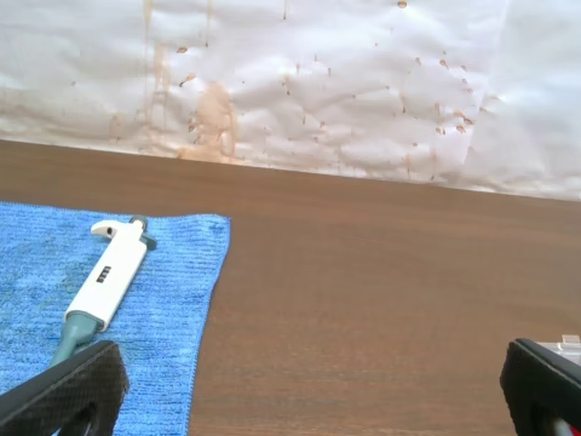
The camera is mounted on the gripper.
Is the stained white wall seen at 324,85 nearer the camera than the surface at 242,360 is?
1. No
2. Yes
1. No
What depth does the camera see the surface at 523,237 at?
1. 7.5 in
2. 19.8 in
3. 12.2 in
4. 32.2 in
2. 19.8 in
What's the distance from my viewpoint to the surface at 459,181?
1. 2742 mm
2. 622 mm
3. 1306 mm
2. 622 mm
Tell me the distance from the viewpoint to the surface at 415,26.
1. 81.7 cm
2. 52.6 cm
2. 52.6 cm
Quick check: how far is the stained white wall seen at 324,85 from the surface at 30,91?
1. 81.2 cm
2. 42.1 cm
2. 42.1 cm
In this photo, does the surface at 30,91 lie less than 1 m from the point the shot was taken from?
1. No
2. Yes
2. Yes
